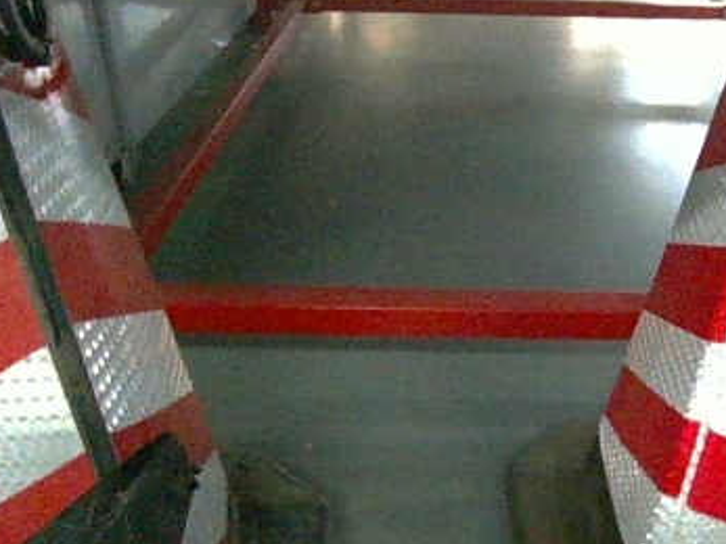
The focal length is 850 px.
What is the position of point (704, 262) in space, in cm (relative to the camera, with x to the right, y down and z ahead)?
(23.2, -0.6, 55.1)

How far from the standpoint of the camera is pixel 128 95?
1.386 metres

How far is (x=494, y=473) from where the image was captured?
2.807ft

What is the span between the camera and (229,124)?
4.659 feet

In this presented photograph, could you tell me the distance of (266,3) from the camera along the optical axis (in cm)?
213.3

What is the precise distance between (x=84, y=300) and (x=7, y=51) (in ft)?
0.441

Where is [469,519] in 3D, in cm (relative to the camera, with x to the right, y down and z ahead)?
(10.3, 24.0, 80.6)

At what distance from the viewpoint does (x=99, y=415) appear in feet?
1.595

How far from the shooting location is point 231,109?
144.0cm

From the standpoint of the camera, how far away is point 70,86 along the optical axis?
1.657 ft

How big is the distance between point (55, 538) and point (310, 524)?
0.694 meters

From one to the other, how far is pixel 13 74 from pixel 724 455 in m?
0.484

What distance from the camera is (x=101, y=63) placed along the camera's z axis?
50.85 inches

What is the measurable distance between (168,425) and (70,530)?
20.34 inches

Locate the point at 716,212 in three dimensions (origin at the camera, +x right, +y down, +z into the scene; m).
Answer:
(0.236, -0.040, 0.539)

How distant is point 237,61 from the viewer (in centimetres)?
197.1
